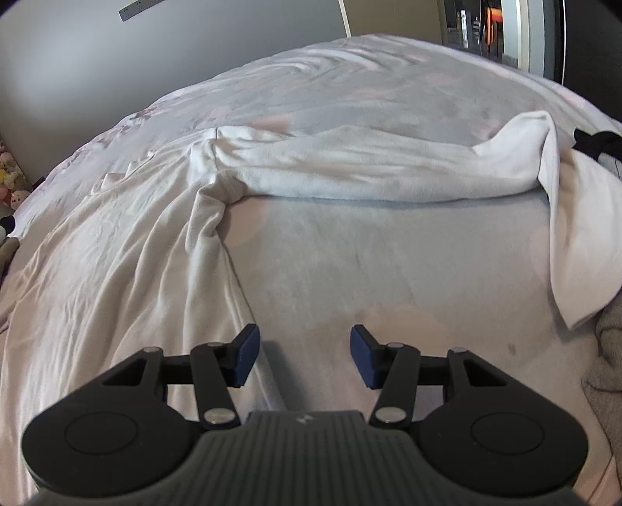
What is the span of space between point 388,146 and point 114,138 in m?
0.803

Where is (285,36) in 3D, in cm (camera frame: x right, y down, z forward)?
(-11.4, -129.8, 130.2)

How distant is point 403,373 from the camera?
0.250ft

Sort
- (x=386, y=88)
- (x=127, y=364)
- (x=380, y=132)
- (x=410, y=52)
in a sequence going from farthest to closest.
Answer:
(x=410, y=52), (x=386, y=88), (x=380, y=132), (x=127, y=364)

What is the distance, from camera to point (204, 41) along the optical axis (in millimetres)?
1231

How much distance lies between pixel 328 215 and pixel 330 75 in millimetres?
395

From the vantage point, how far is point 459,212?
0.202 metres

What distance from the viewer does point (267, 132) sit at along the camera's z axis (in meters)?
0.344

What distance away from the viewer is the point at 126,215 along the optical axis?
32.8 cm

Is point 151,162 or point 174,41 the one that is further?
point 174,41

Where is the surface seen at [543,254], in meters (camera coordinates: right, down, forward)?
(0.172, -0.006, 0.160)

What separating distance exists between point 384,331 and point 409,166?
0.160 m

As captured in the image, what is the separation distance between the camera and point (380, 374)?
0.094 meters

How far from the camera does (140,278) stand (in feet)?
0.770

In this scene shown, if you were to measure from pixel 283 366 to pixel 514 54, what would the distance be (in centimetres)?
319.3

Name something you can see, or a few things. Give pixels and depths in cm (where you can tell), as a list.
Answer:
- white garment (350, 171): 25.6 cm
- black strap (595, 142)

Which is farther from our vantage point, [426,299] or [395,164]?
[395,164]

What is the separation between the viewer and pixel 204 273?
0.210m
